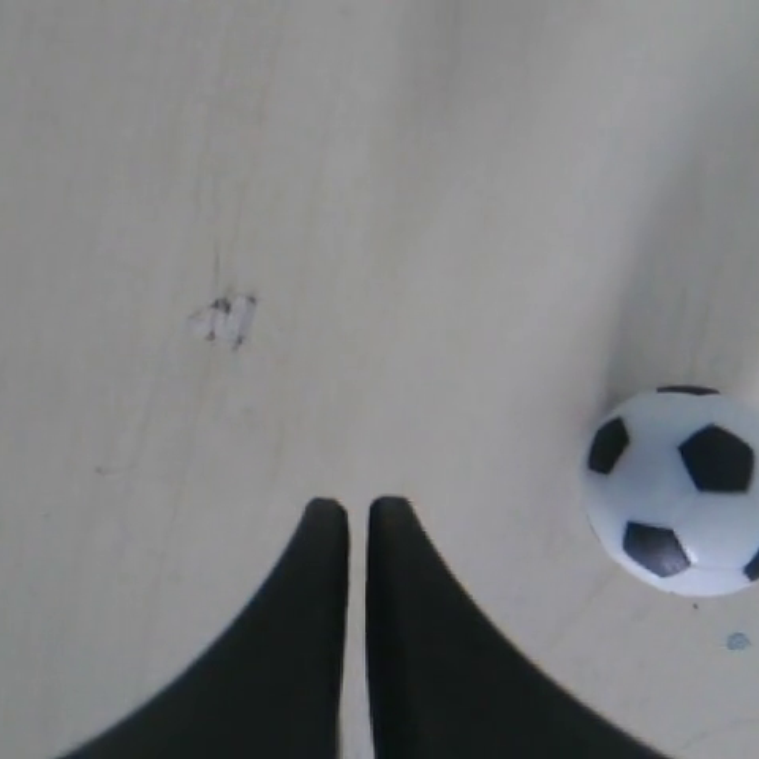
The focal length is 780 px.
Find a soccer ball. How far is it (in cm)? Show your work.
Pixel: (694, 492)
Endpoints: (662, 588), (718, 392)
Apparent size = sqrt((718 - 662)^2 + (588 - 392)^2) = 204 px
Real size: about 3.4 cm
Depth = focal length * real size / apparent size = 780 * 3.4 / 204 = 13.0 cm
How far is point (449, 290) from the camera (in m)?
0.144
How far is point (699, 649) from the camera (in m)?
0.165
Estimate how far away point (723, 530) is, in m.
0.121
